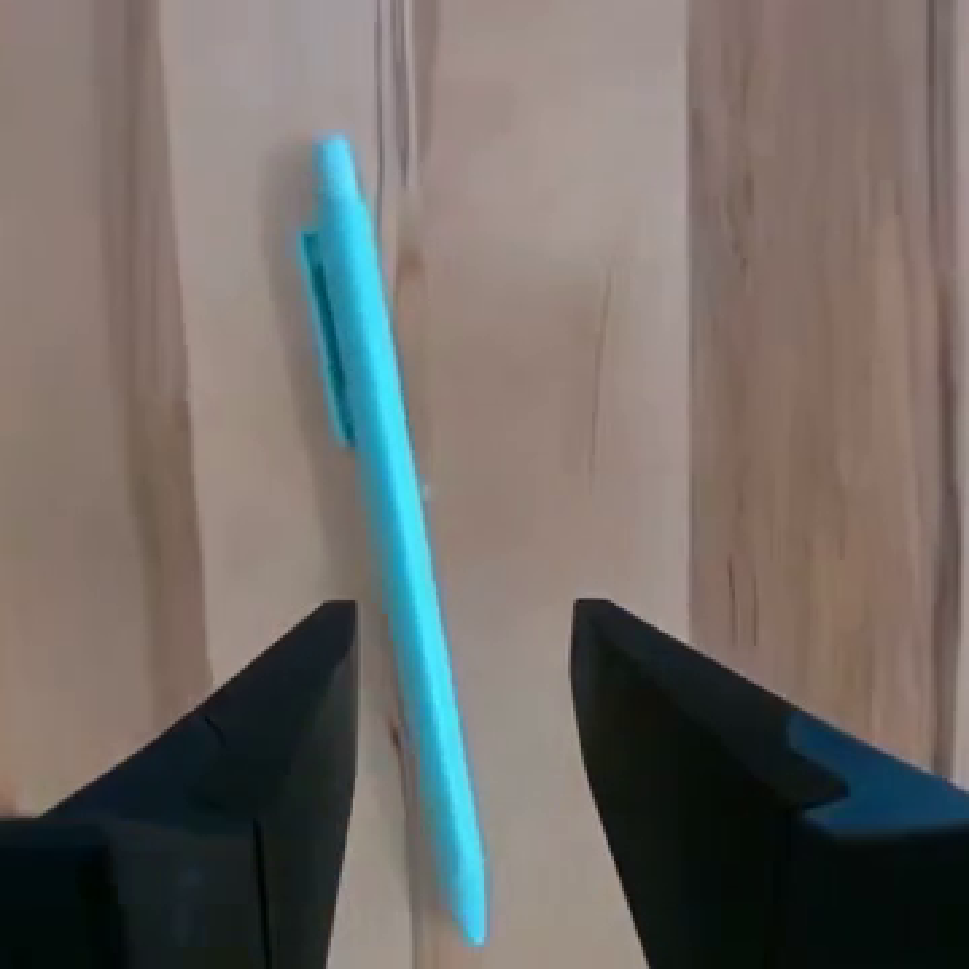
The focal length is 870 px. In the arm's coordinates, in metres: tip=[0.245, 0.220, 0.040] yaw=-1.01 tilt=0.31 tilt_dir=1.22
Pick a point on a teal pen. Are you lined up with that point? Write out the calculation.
Teal pen: pixel (391, 512)
Spot straight below the gripper: (503, 560)
Offset right in the image ~ -0.019 m
Offset up in the image ~ 0.009 m
Image right, in the arm's axes = (cos(yaw), sin(yaw)) = (cos(-1.01), sin(-1.01)) = (0.532, -0.847)
Image up, in the arm's axes = (-sin(yaw), cos(yaw)) = (0.847, 0.532)
Move = offset right * image right + offset up * image up = -0.019 * (0.532, -0.847) + 0.009 * (0.847, 0.532) = (-0.002, 0.021) m
Goal = tip + move = (0.245, 0.220) + (-0.002, 0.021) = (0.243, 0.241) m
Length of the move = sqrt((-0.002)**2 + 0.021**2) = 0.021 m
Lined up (within 0.02 m)? 0.021 >= 0.02, so no
